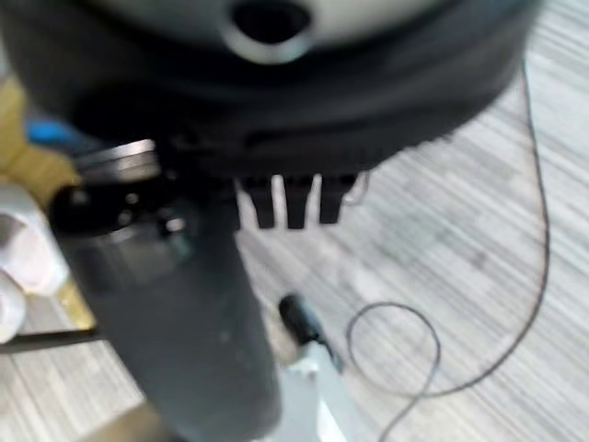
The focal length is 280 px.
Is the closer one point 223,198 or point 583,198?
point 223,198

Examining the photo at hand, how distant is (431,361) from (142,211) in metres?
0.597

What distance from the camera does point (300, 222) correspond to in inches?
5.23

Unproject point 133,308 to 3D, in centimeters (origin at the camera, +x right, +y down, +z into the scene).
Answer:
(-3.0, 1.5, 5.3)

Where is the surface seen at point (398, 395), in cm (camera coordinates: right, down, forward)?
(19.8, 30.8, 51.3)

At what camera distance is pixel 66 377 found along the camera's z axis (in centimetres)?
68.3

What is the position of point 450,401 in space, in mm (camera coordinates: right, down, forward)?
(283, 308, 492)

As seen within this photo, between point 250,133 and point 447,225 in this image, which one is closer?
point 250,133

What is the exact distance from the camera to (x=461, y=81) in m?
0.047

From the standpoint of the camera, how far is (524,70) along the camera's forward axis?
0.576 m

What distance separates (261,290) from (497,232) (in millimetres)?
486

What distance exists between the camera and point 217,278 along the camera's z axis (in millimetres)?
60

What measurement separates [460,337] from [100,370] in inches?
31.31

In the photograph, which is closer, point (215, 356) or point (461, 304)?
point (215, 356)

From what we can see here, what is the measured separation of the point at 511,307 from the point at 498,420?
194 millimetres

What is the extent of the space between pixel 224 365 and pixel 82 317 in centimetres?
66.9

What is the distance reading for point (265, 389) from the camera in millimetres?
81

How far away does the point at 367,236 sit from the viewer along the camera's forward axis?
1.917 ft

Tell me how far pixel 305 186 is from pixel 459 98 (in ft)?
0.207

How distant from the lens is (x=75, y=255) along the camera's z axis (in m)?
0.048

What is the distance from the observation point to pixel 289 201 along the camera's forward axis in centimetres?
11.8
